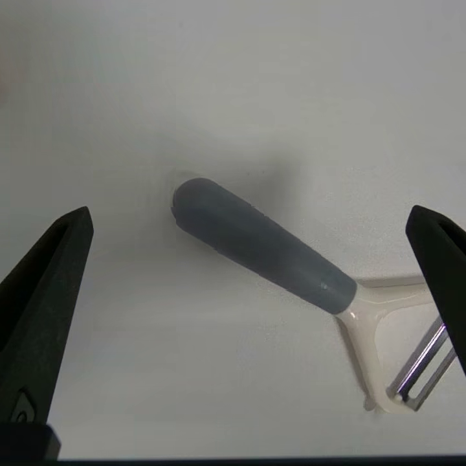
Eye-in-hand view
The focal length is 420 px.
the peeler handle at 215,215 real width: 2.2 cm
true length of the peeler handle at 215,215: 8.9 cm
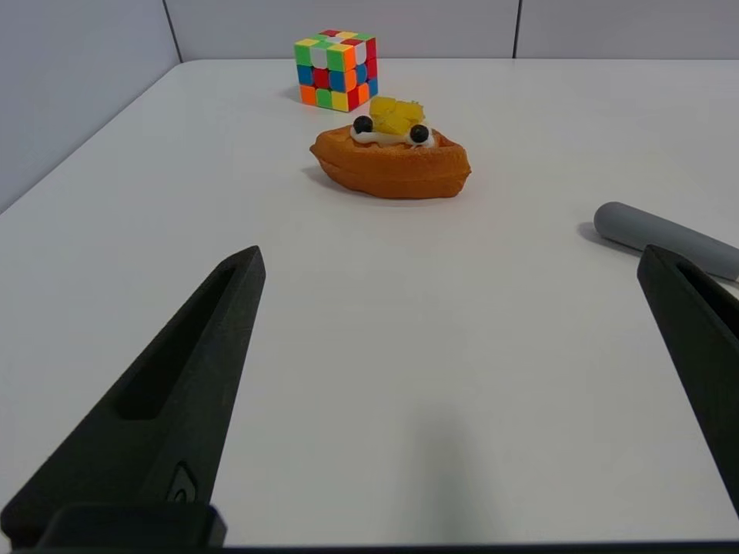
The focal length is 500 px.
the puzzle cube at 336,52 real width: 7.5 cm
